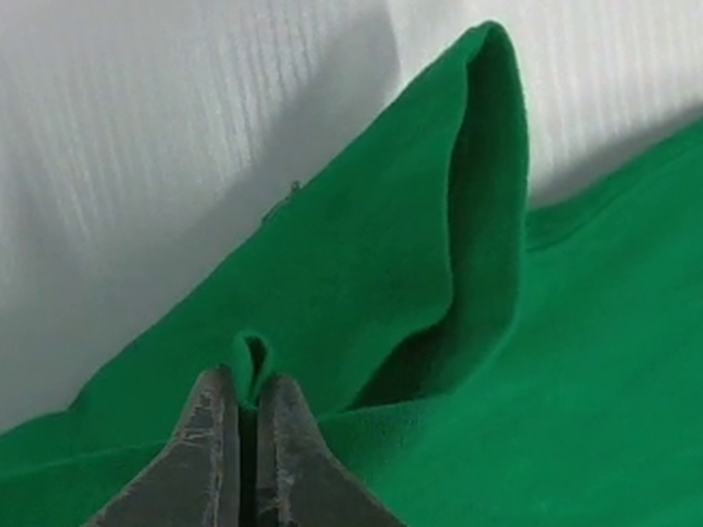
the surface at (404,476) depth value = 0.255 m
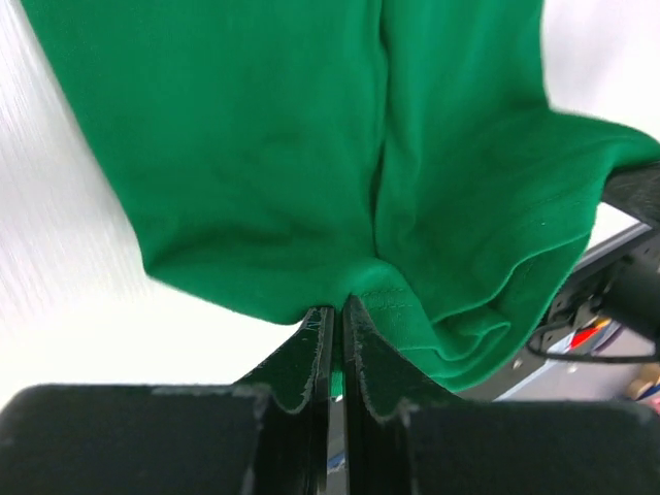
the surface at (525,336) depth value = 0.181 m
